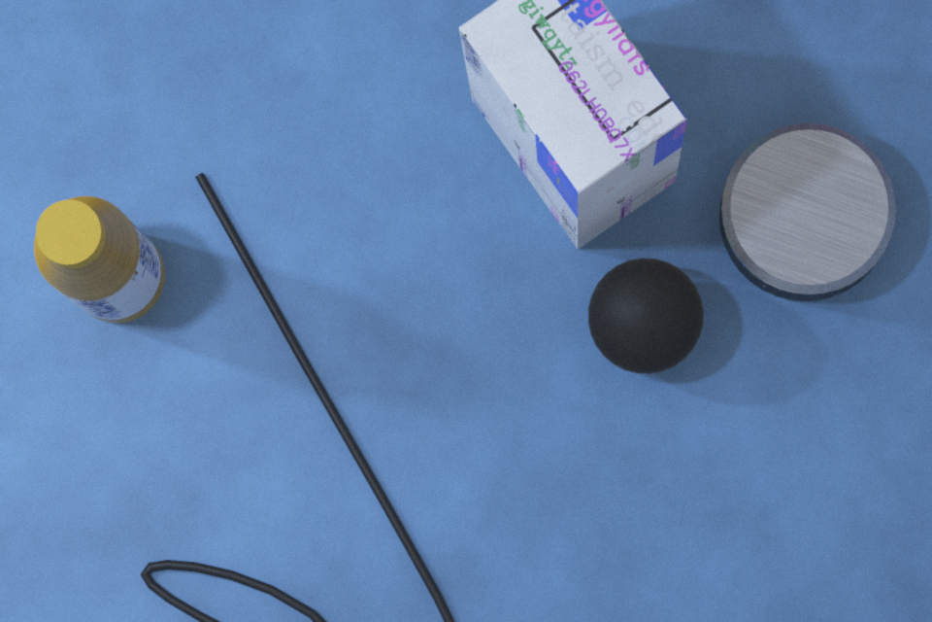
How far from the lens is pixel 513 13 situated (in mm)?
1299

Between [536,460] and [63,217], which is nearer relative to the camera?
[63,217]

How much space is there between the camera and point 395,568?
1433 millimetres

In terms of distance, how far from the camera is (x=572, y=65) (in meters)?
1.295

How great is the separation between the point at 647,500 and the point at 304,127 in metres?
0.255

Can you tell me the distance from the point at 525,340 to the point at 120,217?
220mm

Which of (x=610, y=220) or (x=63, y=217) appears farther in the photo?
(x=610, y=220)

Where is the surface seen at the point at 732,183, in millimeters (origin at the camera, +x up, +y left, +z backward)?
(63, -131, -1416)

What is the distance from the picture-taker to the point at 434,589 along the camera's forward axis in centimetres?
142.6

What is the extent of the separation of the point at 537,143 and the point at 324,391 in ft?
0.675

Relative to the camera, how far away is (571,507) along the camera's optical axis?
56.43 inches

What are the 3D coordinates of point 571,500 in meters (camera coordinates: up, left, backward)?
(-0.094, -0.052, -1.434)

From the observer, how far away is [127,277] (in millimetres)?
1364

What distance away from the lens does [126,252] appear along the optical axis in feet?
4.435

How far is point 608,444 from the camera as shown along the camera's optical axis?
1.437 meters

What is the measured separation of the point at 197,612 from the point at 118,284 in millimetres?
179

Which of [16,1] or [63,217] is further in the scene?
[16,1]
